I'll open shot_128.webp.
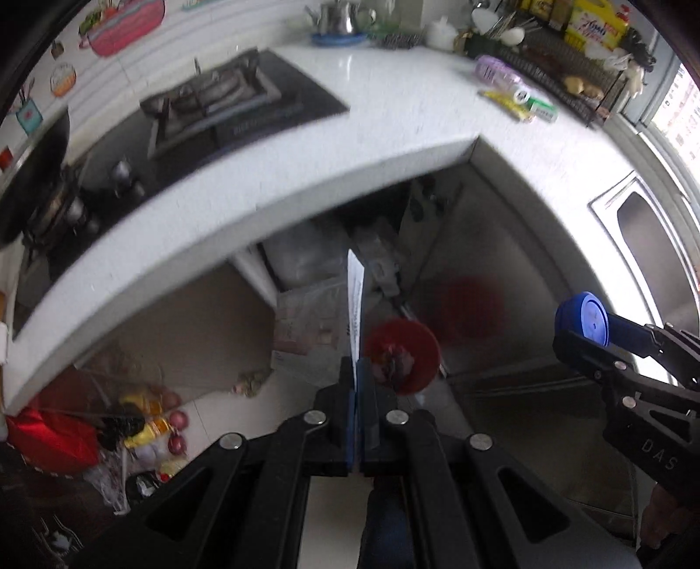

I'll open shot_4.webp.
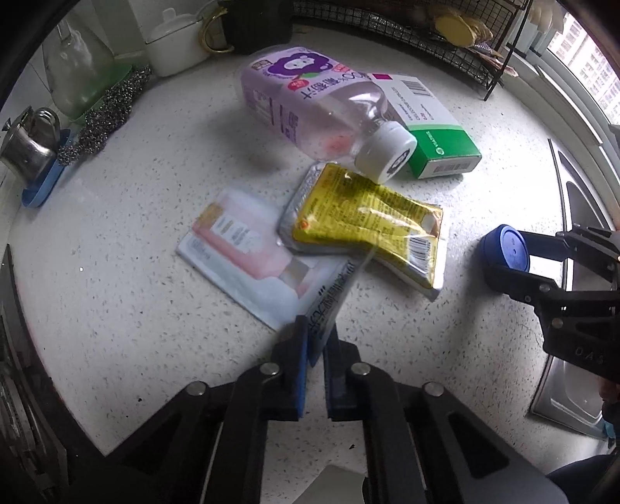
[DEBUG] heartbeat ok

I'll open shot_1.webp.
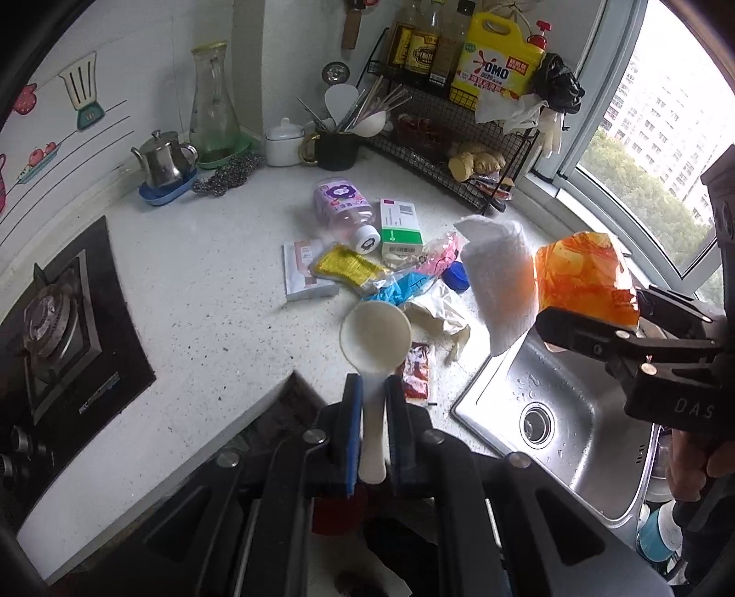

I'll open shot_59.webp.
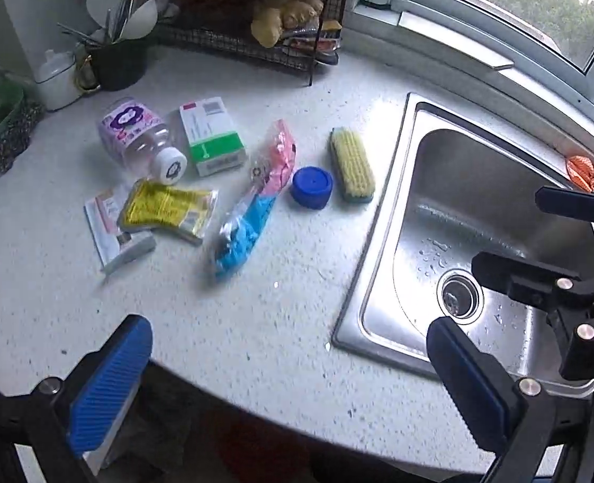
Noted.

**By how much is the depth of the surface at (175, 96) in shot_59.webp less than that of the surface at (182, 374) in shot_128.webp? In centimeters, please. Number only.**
14.0

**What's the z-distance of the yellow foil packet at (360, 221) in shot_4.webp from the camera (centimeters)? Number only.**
13.0

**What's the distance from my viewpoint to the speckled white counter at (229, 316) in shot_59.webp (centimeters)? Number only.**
28.0

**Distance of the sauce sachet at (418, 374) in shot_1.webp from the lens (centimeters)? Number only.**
30.3

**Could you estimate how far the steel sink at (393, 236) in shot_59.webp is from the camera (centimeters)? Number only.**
33.9

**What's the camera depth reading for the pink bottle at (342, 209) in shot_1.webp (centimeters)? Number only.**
35.5

